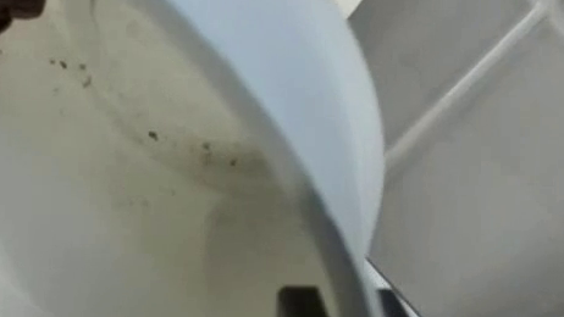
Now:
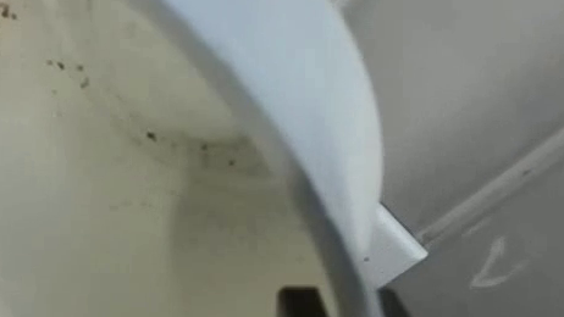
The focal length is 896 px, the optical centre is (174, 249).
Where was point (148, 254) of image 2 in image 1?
out of view
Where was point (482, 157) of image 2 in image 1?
[542, 301]
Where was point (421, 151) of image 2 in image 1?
[481, 290]
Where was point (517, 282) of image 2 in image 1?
out of view
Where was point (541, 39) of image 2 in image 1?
out of view
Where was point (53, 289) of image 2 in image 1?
out of view
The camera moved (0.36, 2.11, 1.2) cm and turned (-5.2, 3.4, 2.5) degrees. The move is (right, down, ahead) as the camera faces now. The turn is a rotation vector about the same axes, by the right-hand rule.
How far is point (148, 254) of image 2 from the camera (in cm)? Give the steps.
Match in image 1: out of view, so can't triangulate
Estimated depth ~ 25.7 cm
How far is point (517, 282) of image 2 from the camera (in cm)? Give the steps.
Match in image 1: out of view, so can't triangulate
Estimated depth ~ 44.4 cm
